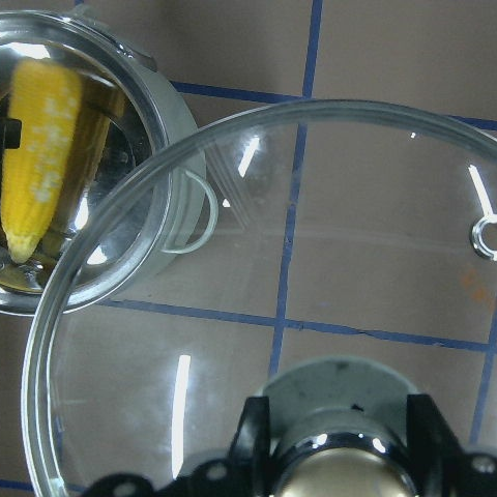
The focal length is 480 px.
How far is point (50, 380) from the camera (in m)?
0.200
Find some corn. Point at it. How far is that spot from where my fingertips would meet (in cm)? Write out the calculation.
Where the fingertips would meet: pixel (337, 423), depth ≈ 16.0 cm
Corn: pixel (47, 90), depth ≈ 39.6 cm
Ahead = object depth − fingertip depth = 39.6 − 16.0 = 23.6 cm
Right of the fingertips ≈ -22.1 cm
Down from the fingertips ≈ -19.0 cm
Distance = √(ahead² + right² + down²) = √(23.6² + (-22.1)² + (-19.0)²) = 37.5 cm
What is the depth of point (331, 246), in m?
0.516
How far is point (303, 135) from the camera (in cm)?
49.6
